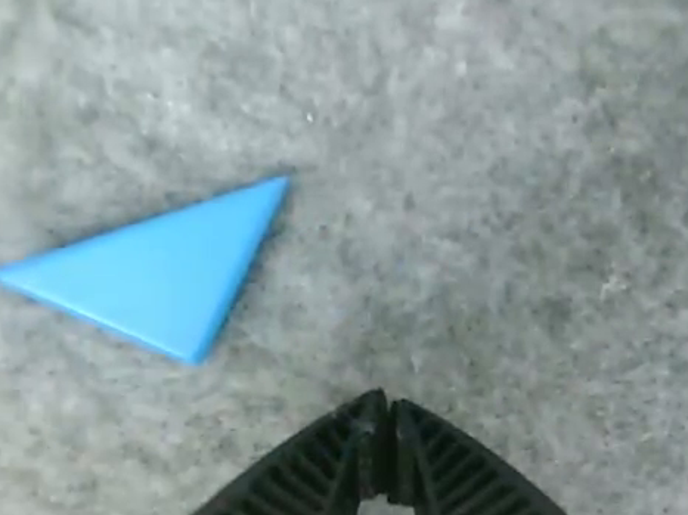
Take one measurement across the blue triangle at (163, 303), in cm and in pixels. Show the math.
Physical size ≈ 2.3 cm
Edge pixels: (137, 222), (183, 362)
Apparent size = √((183 − 137)² + (362 − 222)²) = 147 px
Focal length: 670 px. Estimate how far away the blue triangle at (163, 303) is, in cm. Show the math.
Distance from the camera = focal length × physical size / apparent size = 670 × 2.3 / 147 = 10.5 cm
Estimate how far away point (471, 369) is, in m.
0.12
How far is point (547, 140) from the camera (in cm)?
11.8
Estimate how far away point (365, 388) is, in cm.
12.1
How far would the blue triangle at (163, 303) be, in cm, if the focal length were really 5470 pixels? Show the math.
Distance from the camera = focal length × physical size / apparent size = 5470 × 2.3 / 147 = 85.6 cm
